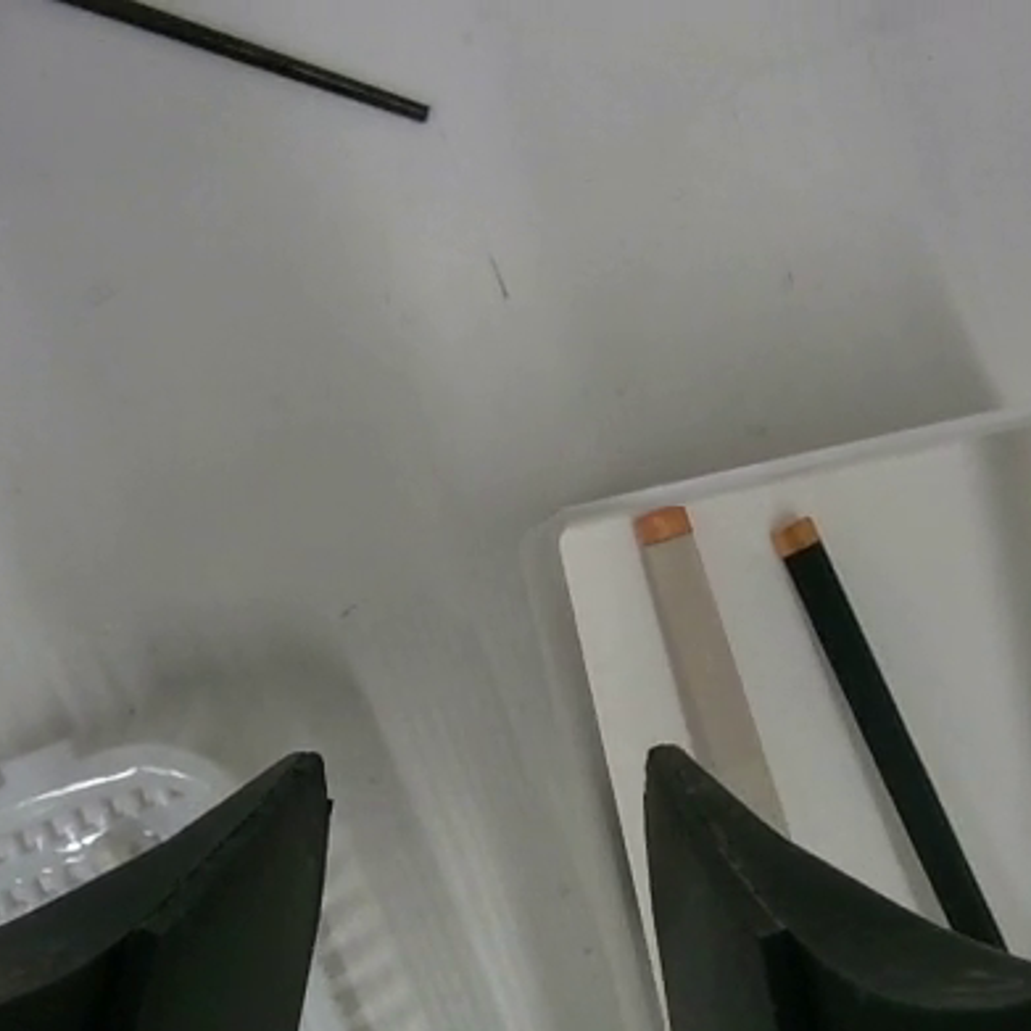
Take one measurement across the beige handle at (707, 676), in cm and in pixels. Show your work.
True span ≈ 1.5 cm
Opposite edges: (675, 687), (738, 667)
Span in pixels = √((738 − 675)² + (687 − 667)²) = 66 px
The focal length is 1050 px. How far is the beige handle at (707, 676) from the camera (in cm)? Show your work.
Distance from the camera = focal length × true span ÷ span in pixels = 1050 × 1.5 ÷ 66 = 23.9 cm
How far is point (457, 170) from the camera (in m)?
0.23
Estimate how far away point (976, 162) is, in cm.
23.3
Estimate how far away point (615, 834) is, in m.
0.24
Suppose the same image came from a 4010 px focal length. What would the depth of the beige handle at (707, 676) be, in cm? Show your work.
Distance from the camera = focal length × true span ÷ span in pixels = 4010 × 1.5 ÷ 66 = 91.1 cm
